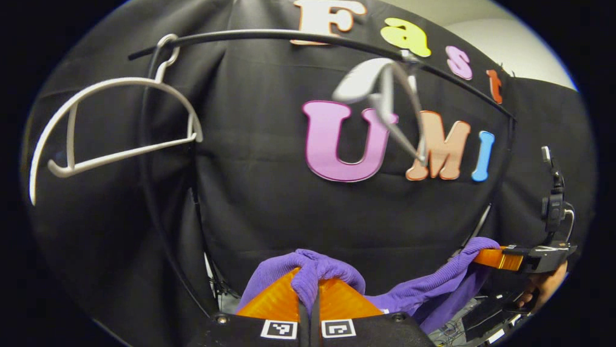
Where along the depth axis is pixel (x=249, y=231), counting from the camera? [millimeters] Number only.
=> 623
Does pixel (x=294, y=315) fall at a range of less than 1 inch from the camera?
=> nope
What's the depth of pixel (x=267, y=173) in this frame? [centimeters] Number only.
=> 59
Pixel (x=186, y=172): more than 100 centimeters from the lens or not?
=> nope
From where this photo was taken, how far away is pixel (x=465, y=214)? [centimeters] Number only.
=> 69
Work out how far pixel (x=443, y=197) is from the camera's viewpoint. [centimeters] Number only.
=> 67
